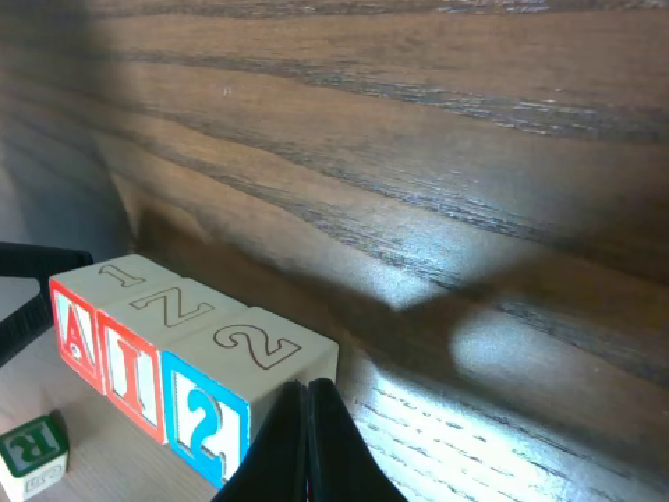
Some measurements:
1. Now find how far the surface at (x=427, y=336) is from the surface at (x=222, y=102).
7.5 centimetres
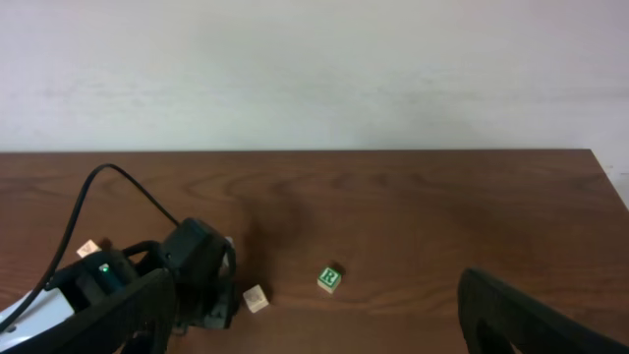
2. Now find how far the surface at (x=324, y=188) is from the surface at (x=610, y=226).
53.8 centimetres
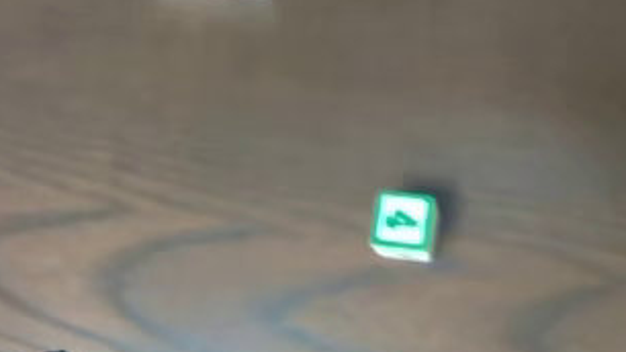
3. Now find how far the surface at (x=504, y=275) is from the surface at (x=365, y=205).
8.6 centimetres
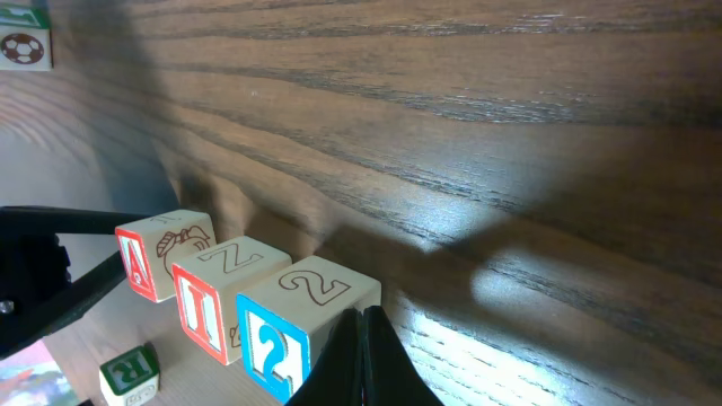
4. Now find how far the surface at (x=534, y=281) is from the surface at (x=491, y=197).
2.0 centimetres
